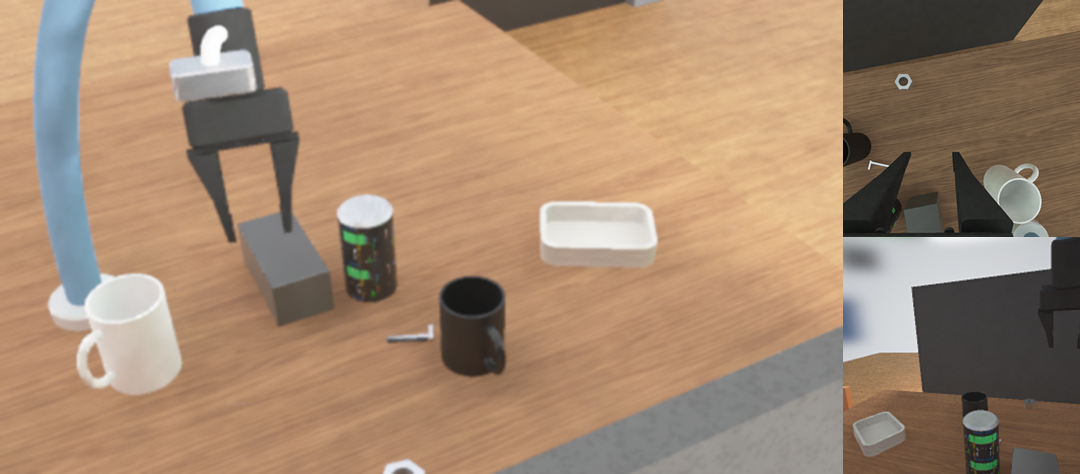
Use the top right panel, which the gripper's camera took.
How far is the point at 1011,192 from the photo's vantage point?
1.300 feet

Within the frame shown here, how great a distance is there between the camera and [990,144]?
1.321 feet

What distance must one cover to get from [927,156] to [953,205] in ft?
0.459

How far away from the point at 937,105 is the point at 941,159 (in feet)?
0.458

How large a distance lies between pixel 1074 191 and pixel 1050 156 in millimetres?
106

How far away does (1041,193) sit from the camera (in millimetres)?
408

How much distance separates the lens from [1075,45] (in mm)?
445

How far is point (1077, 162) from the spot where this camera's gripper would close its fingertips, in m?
0.429

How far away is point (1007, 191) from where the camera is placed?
1.297 feet

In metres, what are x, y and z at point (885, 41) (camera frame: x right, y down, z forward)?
(-0.418, -0.418, 0.784)

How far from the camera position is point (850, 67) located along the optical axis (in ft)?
3.092

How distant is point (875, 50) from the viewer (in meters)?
0.837

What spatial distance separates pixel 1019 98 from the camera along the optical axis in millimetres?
419

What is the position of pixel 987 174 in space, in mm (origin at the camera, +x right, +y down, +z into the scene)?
(61, 141, 382)

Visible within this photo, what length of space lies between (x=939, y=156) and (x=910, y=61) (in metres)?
0.882

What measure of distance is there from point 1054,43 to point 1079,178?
0.363 meters

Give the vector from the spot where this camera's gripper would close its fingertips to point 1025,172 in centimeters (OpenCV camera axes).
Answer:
(19.7, 10.0, 24.4)

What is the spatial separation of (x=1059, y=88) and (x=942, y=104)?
31.7 cm

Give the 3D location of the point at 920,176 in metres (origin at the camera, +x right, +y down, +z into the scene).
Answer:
(-0.106, 0.149, 0.378)

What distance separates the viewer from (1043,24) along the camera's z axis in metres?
1.162
